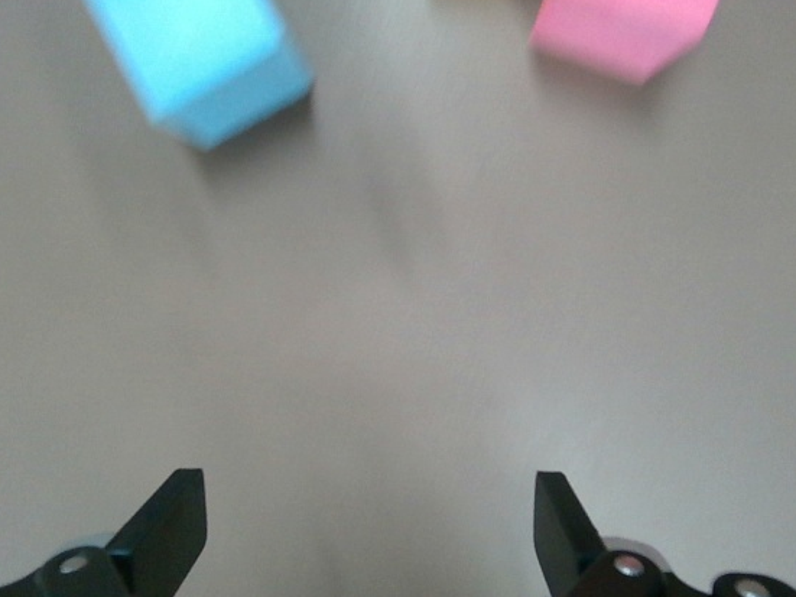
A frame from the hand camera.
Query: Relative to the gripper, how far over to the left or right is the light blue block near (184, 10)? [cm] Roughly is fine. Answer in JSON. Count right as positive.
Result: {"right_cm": -7}
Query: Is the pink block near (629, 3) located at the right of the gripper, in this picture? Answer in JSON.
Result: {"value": true}
